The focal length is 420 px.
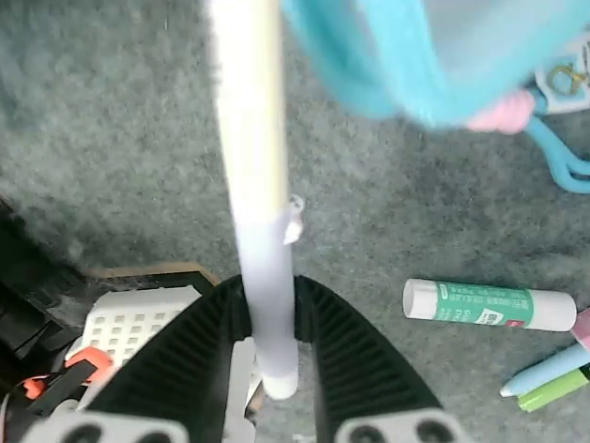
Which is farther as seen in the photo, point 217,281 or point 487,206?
point 217,281

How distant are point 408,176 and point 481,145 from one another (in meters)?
0.033

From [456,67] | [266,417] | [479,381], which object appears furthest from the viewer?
[266,417]

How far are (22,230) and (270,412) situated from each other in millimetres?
181

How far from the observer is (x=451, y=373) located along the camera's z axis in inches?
9.85

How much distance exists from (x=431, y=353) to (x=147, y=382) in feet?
0.641

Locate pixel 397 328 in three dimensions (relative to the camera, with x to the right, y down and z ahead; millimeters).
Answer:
(57, 59, 235)

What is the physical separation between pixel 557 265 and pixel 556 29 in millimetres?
132

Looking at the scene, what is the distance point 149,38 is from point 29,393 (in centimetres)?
19.9

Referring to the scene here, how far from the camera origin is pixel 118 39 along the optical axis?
170 mm

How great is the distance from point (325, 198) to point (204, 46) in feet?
0.271

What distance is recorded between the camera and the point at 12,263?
215mm

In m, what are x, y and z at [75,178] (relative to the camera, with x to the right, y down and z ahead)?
(-0.102, -0.020, 0.200)

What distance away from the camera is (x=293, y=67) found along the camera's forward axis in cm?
17.2

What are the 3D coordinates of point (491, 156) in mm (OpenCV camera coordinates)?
(87, -29, 186)

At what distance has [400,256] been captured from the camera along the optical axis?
212mm

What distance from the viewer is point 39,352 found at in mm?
252

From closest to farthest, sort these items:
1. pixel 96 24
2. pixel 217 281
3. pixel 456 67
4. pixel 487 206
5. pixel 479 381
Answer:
pixel 456 67 → pixel 96 24 → pixel 487 206 → pixel 217 281 → pixel 479 381

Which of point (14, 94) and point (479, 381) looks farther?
point (479, 381)

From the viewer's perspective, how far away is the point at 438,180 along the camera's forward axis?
19.2 cm

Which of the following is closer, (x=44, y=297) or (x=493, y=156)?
(x=493, y=156)

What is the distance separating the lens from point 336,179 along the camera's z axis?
0.637 ft

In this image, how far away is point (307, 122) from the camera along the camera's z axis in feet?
0.599
